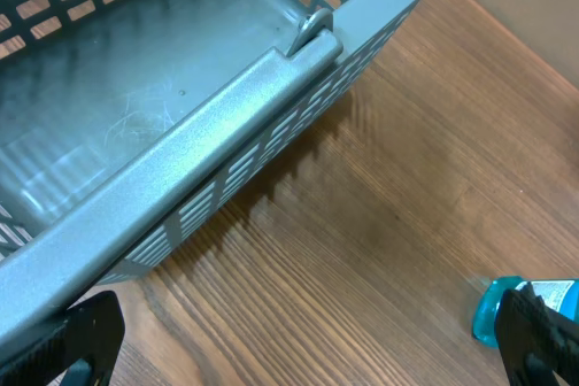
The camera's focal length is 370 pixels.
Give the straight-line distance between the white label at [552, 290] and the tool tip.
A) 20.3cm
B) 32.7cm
B) 32.7cm
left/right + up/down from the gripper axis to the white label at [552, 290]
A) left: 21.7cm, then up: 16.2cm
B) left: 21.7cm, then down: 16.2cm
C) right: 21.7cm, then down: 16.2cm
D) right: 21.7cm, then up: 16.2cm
C) right: 21.7cm, then down: 16.2cm
